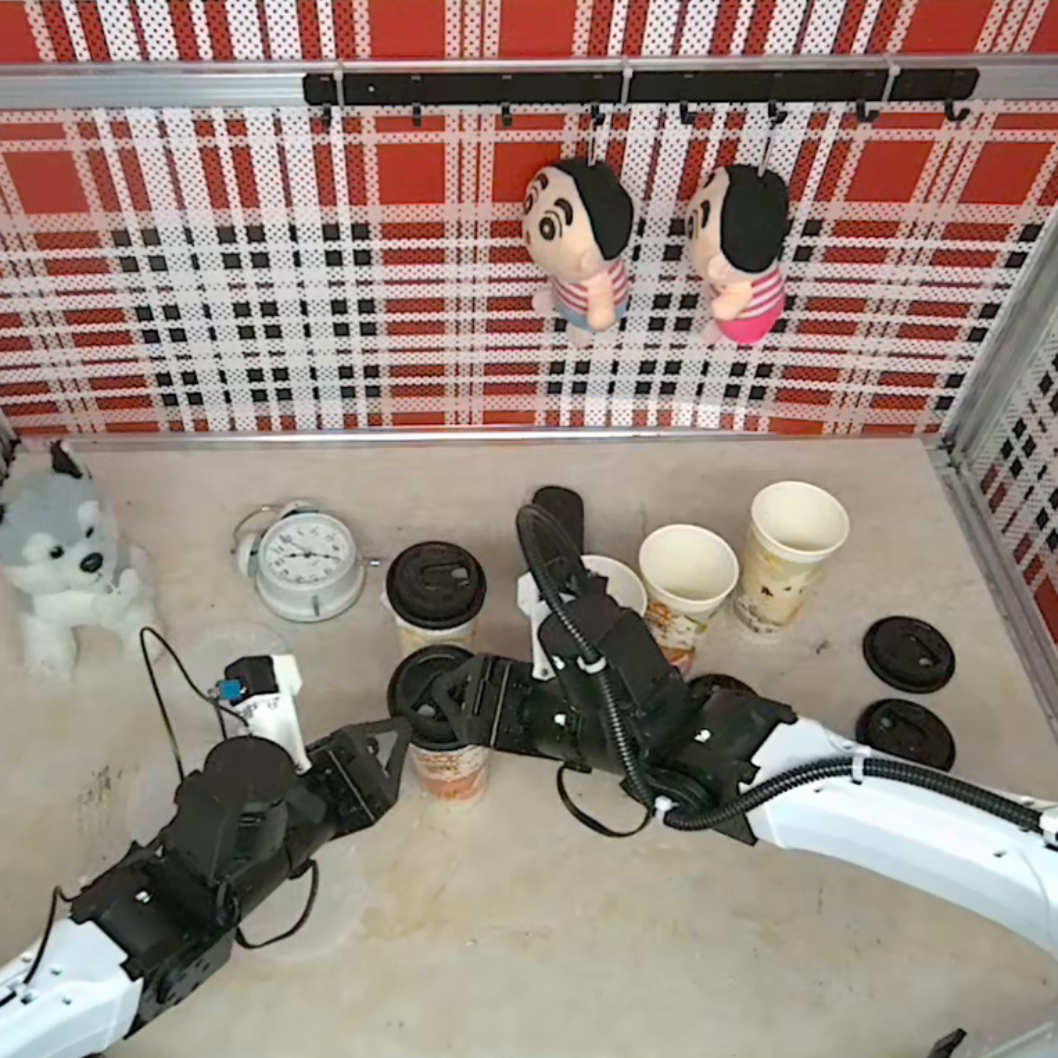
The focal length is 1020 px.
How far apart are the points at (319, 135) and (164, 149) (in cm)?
15.3
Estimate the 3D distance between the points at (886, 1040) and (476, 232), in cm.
83.2
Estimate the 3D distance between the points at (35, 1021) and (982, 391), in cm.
115.6
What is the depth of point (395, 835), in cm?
92.4
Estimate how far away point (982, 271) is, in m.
1.10
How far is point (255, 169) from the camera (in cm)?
100.7
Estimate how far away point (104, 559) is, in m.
0.93
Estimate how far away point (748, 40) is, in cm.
90.8
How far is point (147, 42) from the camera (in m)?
0.90
